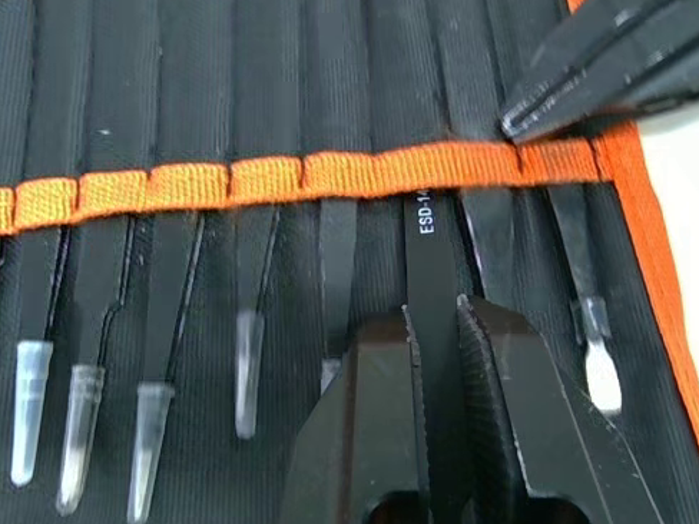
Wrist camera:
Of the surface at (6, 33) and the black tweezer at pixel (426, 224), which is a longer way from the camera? It would be the surface at (6, 33).
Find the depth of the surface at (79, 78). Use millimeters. I'd estimate 132 mm.
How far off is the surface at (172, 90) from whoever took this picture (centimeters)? Maybe 13.0 cm.
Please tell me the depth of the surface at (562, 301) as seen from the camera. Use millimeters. It's 112 mm away.
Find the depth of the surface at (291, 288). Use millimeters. It's roughly 114 mm from the lens.
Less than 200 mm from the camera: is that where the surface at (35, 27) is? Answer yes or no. yes
